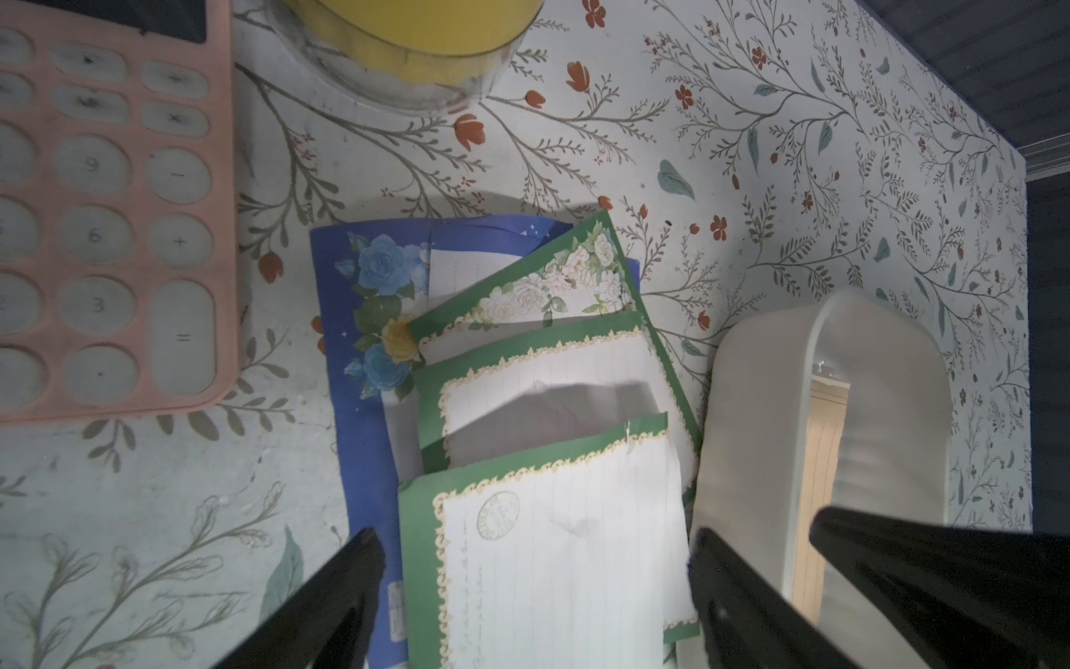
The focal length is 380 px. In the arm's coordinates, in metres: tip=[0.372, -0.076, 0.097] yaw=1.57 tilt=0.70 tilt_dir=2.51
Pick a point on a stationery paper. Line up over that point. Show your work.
Stationery paper: at (540, 535)
Spot straight below the gripper: (468, 482)
Offset right in the picture ≈ 0.033 m
Offset up in the picture ≈ -0.025 m
Picture right, in the arm's axes = (cos(yaw), sin(yaw)) = (cos(1.57), sin(1.57)) = (0.001, 1.000)
Picture up, in the arm's axes = (-sin(yaw), cos(yaw)) = (-1.000, 0.001)
Move = offset right * picture right + offset up * picture up = 0.033 * (0.001, 1.000) + (-0.025) * (-1.000, 0.001) = (0.025, 0.033) m
Target = tip + move = (0.372, -0.076) + (0.025, 0.033) = (0.397, -0.043) m
Length of the move = sqrt(0.025^2 + 0.033^2) = 0.041 m
Lined up to begin with (within 0.02 m)? 0.041 >= 0.02, so no
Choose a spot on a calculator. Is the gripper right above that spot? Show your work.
Calculator: at (117, 112)
Spot straight below the gripper: (468, 482)
Offset right in the picture ≈ -0.108 m
Offset up in the picture ≈ 0.115 m
Picture right, in the arm's axes = (cos(yaw), sin(yaw)) = (cos(1.57), sin(1.57)) = (0.001, 1.000)
Picture up, in the arm's axes = (-sin(yaw), cos(yaw)) = (-1.000, 0.001)
Move = offset right * picture right + offset up * picture up = -0.108 * (0.001, 1.000) + 0.115 * (-1.000, 0.001) = (-0.115, -0.108) m
Target = tip + move = (0.372, -0.076) + (-0.115, -0.108) = (0.257, -0.184) m
Length of the move = sqrt((-0.115)^2 + (-0.108)^2) = 0.158 m
Lined up (within 0.02 m)? 0.158 >= 0.02, so no
